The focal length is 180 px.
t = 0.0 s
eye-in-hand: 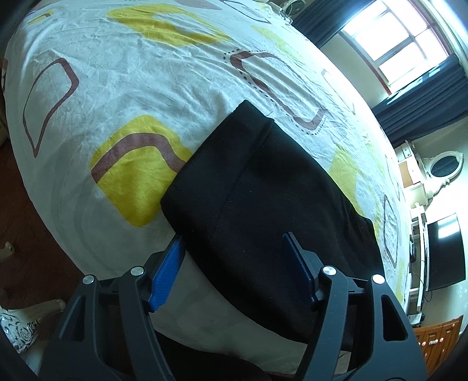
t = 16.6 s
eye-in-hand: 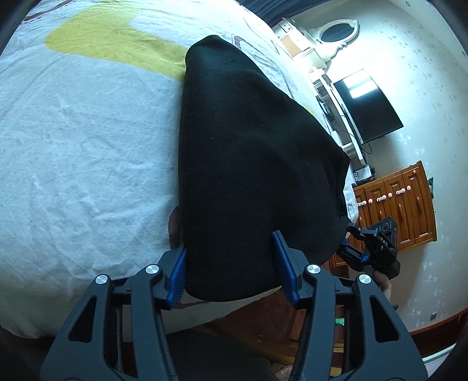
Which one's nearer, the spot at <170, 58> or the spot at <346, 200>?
the spot at <170, 58>
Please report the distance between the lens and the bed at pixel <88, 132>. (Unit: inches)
about 3.3 inches
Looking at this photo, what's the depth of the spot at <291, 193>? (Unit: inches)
about 5.8 inches
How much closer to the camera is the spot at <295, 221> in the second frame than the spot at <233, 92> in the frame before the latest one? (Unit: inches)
2.7 inches
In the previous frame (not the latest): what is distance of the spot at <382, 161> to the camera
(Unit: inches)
about 24.3 inches
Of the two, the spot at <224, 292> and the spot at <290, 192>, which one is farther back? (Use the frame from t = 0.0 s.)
the spot at <290, 192>
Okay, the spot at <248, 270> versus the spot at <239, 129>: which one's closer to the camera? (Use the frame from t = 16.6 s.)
the spot at <248, 270>
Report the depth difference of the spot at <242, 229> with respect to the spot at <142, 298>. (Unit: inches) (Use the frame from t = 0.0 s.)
about 2.9 inches
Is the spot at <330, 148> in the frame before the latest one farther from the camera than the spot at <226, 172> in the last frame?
yes
